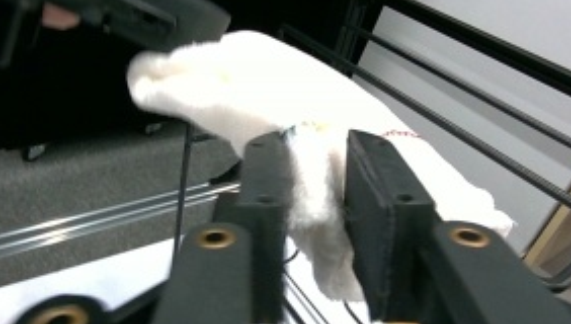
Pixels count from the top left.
Q: From the camera, how far is the white towel seen at x=254, y=79? Round it. Write numbers in words.
A: fifteen centimetres
Q: How much distance separates the camera from the point at x=104, y=61? Round it. Write numbers in words.
A: one hundred thirty centimetres
Q: What's the range from the camera to the point at x=337, y=274? Round it. Write numbers in words.
A: ten centimetres
Q: Determine the distance from the point at x=478, y=57 to the white towel seen at x=254, y=79. Round it. Write numbers in words.
A: one hundred thirty-six centimetres
Q: Determine the distance from the point at x=412, y=264 to the point at x=100, y=136. Round it. Write numbers in words.
A: one hundred sixty-seven centimetres
Q: Estimate the camera's range to the point at x=51, y=290. Round it. Write numbers in words.
A: thirty-eight centimetres
